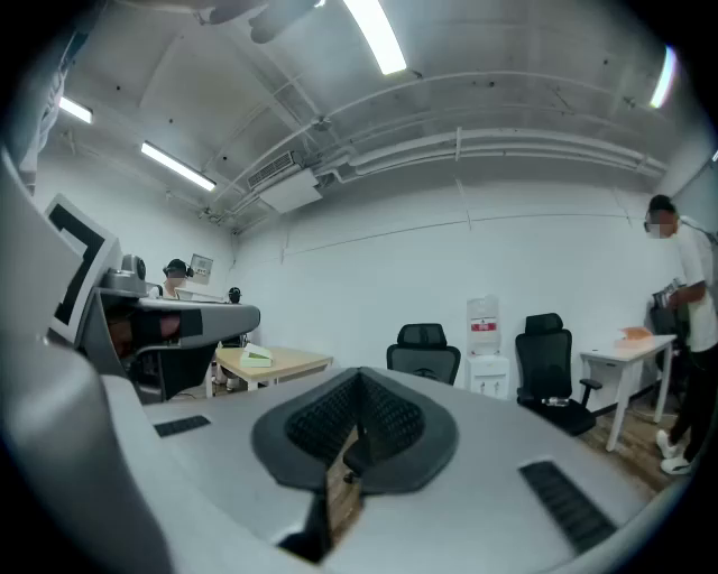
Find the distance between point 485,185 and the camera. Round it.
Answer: 1.5 m
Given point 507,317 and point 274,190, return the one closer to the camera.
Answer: Point 507,317
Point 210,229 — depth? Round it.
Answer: 2.8 m
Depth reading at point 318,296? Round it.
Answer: 2.1 m
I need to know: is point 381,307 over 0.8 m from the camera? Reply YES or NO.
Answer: YES
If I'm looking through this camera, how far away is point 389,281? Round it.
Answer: 1.7 m
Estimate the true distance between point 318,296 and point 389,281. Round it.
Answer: 0.9 m
